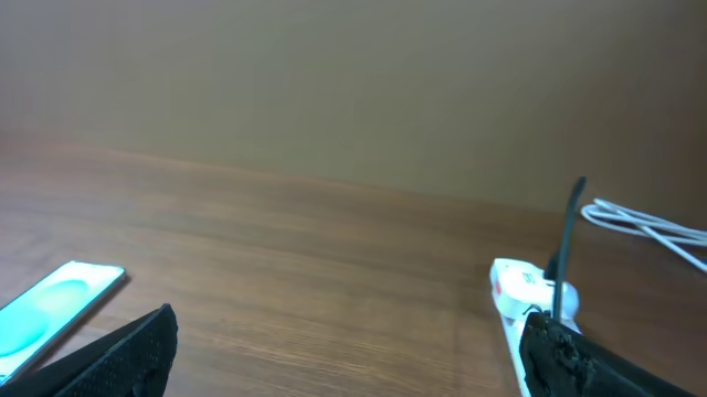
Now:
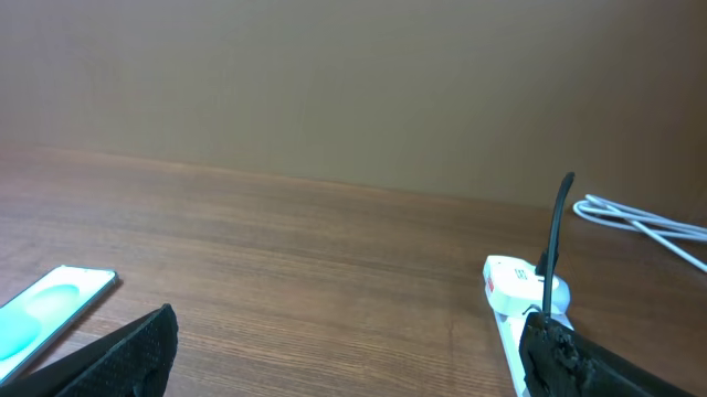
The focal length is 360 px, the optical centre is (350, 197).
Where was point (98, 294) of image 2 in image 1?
[107, 290]
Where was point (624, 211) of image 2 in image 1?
[634, 216]
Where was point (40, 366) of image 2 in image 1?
[48, 361]
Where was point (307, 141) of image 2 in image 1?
[314, 141]
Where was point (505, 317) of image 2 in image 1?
[512, 320]
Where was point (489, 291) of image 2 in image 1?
[497, 295]
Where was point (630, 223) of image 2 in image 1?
[639, 228]
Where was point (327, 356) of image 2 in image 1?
[333, 357]
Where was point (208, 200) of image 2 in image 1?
[215, 198]
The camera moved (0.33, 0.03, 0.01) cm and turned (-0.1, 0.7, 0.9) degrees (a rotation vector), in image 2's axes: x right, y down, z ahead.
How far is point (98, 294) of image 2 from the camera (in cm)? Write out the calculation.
Same point in image 1: (107, 290)
Lens distortion: small
With the camera's turn undone = (107, 290) rotated by (0.1, -0.7, -0.9) degrees = (102, 294)
Disparity in x = 102 - 98 = 4 px, too small to triangulate
Depth ≈ 34.3 cm
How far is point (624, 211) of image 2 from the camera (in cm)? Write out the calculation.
Same point in image 1: (634, 216)
Lens distortion: small
With the camera's turn undone = (634, 216) rotated by (0.1, -0.7, -0.9) degrees = (627, 211)
Disparity in x = 627 - 624 = 3 px, too small to triangulate
Depth ≈ 57.4 cm
